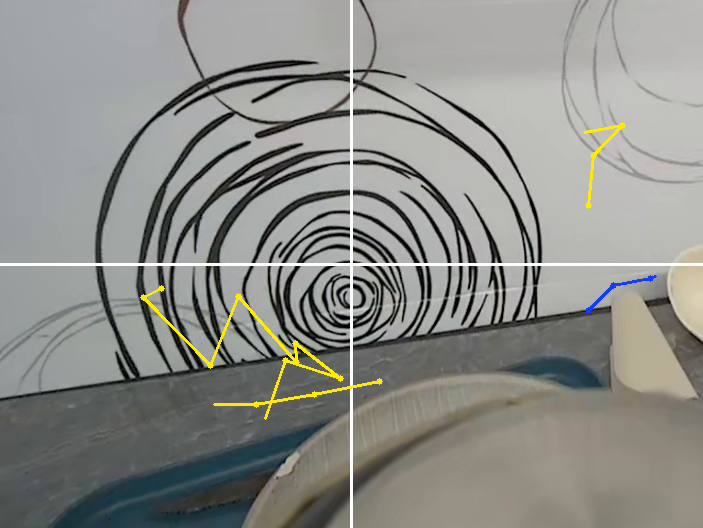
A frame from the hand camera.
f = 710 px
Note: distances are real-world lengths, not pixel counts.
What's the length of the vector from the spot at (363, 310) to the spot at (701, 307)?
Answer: 0.262m
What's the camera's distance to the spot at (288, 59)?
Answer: 0.525m
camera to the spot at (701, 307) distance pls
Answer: 0.479m
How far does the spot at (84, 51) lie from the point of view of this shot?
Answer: 0.535m
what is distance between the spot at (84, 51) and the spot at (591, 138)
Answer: 0.344m
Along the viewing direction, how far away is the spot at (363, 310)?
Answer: 0.595m
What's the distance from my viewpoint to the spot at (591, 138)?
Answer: 0.525m
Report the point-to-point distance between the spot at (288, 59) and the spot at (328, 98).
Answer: 0.035m
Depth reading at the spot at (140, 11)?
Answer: 0.520m
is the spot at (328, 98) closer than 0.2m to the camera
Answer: No
